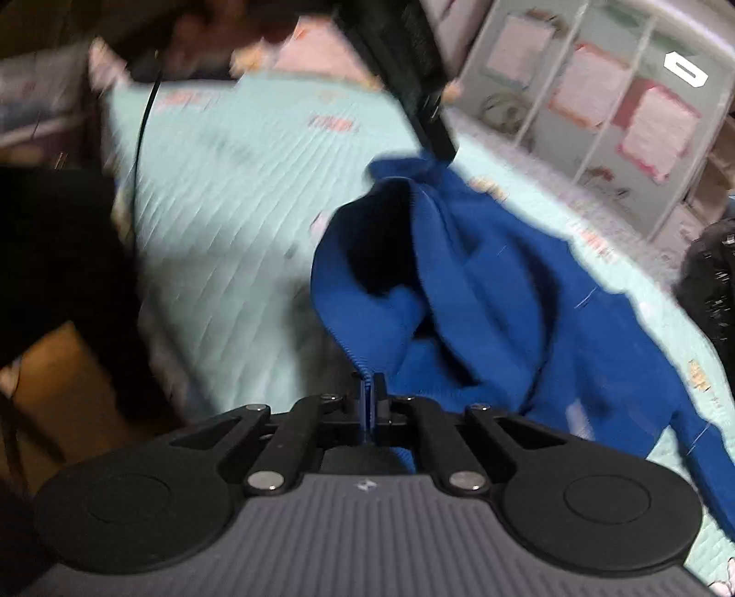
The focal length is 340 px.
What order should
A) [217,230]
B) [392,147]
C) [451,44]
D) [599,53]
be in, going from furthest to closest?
[451,44] > [599,53] > [392,147] > [217,230]

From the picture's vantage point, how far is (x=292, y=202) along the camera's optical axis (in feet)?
1.318

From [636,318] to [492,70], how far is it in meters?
2.682

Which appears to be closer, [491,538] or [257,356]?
[491,538]

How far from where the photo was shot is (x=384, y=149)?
27.75 inches

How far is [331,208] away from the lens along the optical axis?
420 millimetres

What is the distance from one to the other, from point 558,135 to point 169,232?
2.696 m

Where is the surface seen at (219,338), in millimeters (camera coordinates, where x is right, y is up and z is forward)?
(-105, -28, 230)

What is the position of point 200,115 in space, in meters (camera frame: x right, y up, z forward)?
(-0.336, 0.372, 0.566)

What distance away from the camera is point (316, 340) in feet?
0.852

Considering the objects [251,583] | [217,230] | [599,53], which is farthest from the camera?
[599,53]

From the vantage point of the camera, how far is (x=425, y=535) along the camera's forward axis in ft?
0.142

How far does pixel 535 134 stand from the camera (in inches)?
87.59

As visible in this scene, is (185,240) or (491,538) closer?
(491,538)

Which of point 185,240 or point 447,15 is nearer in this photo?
point 185,240

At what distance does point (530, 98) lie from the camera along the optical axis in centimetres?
214.2

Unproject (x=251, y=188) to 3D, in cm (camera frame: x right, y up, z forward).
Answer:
(-14.4, 13.7, 39.8)

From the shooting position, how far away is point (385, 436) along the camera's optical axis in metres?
0.096

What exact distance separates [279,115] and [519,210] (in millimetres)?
586

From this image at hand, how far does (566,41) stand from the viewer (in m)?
1.735

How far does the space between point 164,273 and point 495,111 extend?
9.477ft

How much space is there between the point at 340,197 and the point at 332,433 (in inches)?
15.74

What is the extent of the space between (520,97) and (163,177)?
9.058 feet
